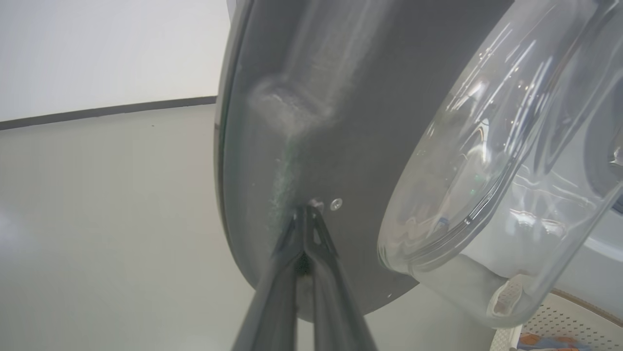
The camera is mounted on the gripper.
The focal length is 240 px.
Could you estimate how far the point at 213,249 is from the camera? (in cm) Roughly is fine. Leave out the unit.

68

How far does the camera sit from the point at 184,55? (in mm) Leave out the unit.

1273

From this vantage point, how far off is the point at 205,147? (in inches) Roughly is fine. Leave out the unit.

42

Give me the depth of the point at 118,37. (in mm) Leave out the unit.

1176

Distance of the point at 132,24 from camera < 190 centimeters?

Yes

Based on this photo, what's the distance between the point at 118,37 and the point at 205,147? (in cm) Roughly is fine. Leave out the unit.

77

